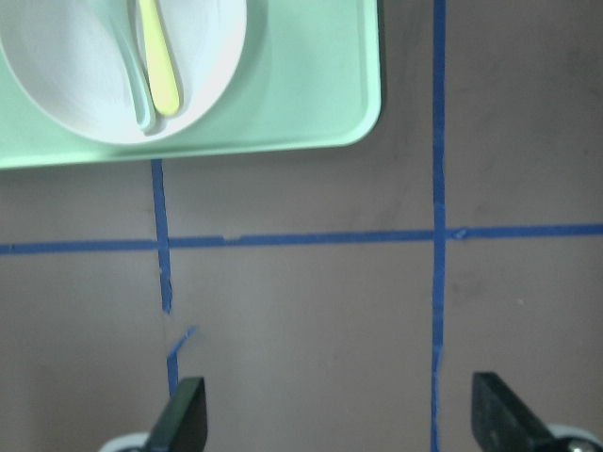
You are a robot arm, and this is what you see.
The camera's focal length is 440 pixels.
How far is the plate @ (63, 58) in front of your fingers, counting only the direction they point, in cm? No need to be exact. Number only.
22
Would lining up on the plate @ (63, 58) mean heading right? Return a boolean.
false
